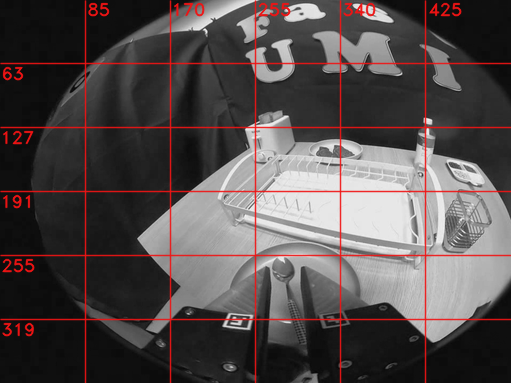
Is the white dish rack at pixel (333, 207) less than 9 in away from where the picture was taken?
nope
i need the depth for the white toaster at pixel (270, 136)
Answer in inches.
22.8 in
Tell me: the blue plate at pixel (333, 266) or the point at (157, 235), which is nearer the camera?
the blue plate at pixel (333, 266)
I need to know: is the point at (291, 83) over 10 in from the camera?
yep
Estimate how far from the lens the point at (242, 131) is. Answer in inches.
40.4 in
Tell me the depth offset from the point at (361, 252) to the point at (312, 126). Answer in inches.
22.4 in
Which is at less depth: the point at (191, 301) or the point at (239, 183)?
the point at (239, 183)
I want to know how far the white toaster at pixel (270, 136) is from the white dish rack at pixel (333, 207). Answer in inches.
14.3 in
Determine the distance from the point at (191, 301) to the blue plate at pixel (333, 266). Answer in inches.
43.1 in
